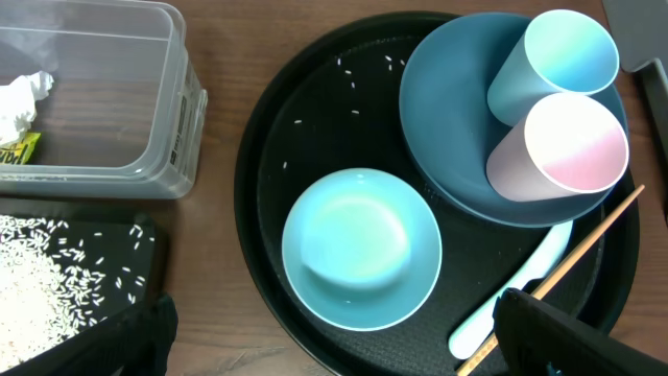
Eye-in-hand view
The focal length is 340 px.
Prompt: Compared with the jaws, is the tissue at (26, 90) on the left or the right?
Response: left

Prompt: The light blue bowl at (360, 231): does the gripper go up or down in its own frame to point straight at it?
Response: down

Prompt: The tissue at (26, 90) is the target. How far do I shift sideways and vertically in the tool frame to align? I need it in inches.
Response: 10.6in left and 0.8in up

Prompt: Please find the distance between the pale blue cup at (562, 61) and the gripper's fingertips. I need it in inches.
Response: 12.3in

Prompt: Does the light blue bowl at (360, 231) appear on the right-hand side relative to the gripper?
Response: yes

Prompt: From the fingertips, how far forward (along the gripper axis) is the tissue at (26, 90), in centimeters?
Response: 22.8cm

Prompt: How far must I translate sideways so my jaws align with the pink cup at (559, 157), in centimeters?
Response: 17.4cm right

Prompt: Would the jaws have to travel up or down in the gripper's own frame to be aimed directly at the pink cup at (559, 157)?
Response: down

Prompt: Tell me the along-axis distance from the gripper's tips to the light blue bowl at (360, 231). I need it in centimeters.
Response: 18.0cm

